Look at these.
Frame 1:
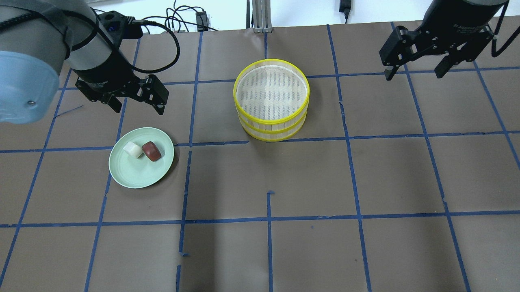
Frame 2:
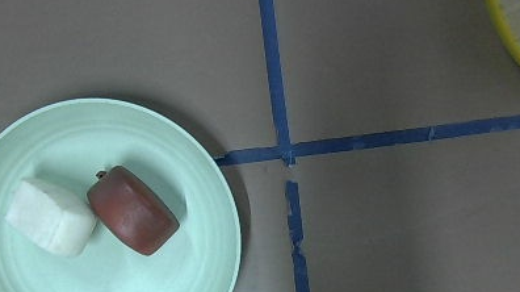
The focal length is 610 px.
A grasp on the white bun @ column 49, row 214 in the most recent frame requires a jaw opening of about 0.062 m.
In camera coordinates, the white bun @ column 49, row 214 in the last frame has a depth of 0.405 m.
